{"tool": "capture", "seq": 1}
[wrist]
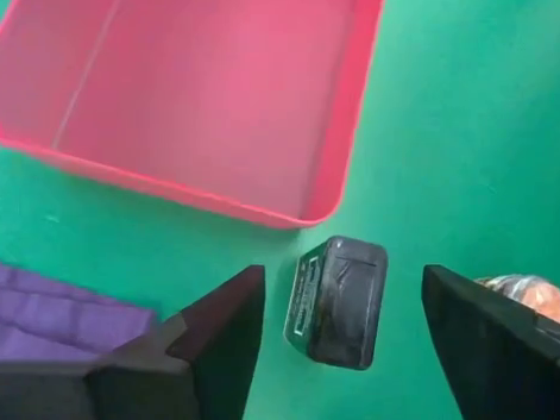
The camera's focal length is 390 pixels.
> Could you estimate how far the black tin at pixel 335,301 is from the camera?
Its depth is about 17.5 cm.
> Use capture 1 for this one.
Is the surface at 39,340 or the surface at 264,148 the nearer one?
Looks like the surface at 39,340.
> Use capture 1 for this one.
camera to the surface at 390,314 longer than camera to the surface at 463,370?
Yes.
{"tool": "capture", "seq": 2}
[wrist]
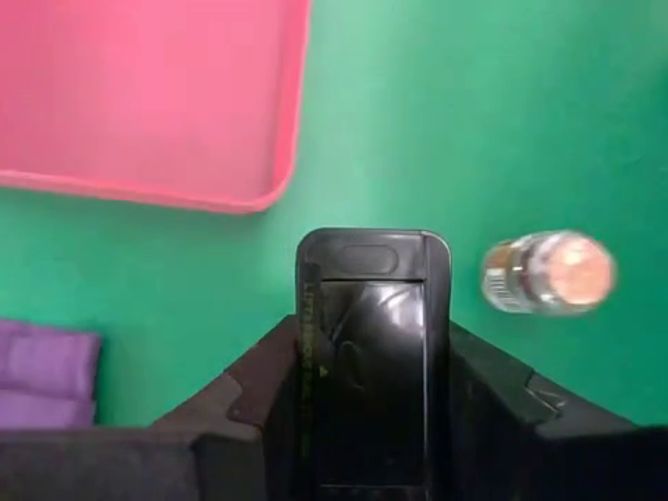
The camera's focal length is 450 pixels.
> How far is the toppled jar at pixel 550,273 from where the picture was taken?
20.5 cm.
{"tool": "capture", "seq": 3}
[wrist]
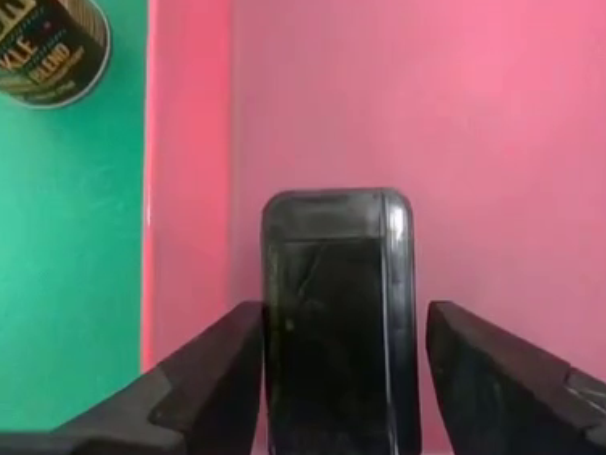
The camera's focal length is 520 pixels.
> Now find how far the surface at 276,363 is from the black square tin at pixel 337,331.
Close to 1.4 cm.
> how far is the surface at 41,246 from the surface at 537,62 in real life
approx 19.7 cm
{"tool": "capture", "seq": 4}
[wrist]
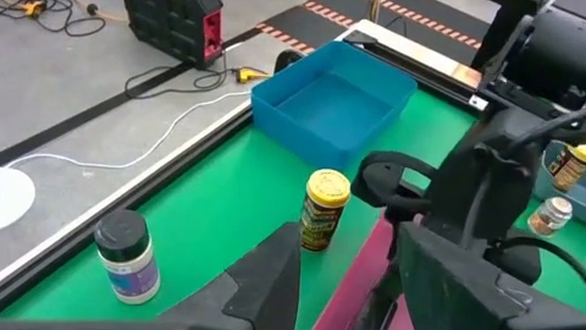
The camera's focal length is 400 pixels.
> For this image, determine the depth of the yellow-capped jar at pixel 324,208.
About 43.8 cm from the camera.
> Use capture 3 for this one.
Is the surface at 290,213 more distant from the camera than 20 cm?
No.
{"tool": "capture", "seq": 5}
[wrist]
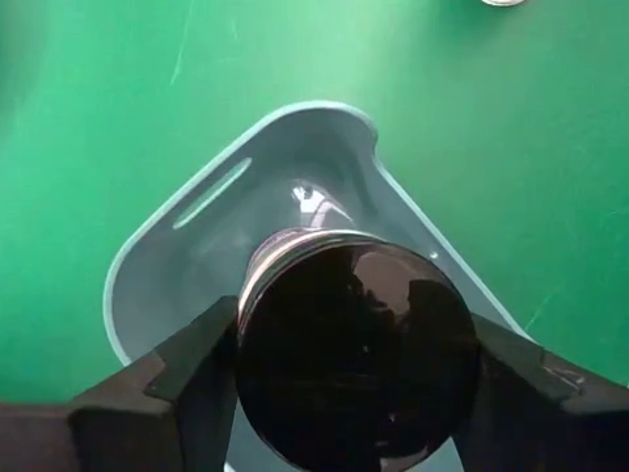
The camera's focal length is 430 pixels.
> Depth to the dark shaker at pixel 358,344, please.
Its depth is about 7.7 cm.
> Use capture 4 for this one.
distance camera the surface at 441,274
I'd estimate 7.5 cm.
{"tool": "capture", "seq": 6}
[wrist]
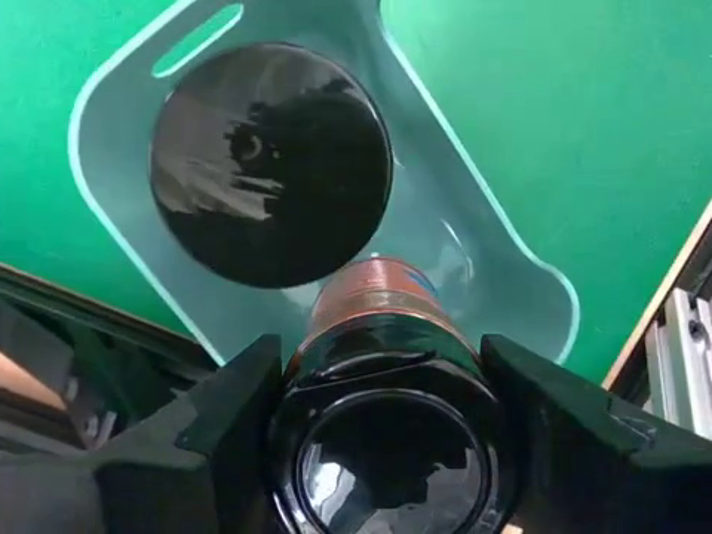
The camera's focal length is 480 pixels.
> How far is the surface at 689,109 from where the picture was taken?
Maybe 20.8 cm.
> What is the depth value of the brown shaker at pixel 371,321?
9.3 cm from the camera.
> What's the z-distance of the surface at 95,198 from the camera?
About 13.7 cm.
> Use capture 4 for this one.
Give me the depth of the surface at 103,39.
The depth is 224.4 cm.
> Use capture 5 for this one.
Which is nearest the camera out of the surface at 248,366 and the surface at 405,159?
The surface at 248,366 is closer.
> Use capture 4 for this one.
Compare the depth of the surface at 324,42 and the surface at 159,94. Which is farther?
I'd go with the surface at 324,42.
